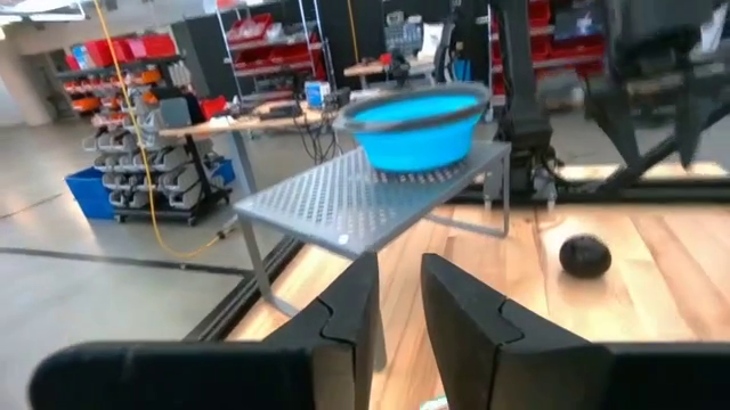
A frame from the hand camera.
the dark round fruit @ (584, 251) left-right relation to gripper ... Right.
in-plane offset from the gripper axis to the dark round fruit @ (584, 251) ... Right: 26.3cm, down: 15.4cm.
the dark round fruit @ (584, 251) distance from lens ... 46.5cm.
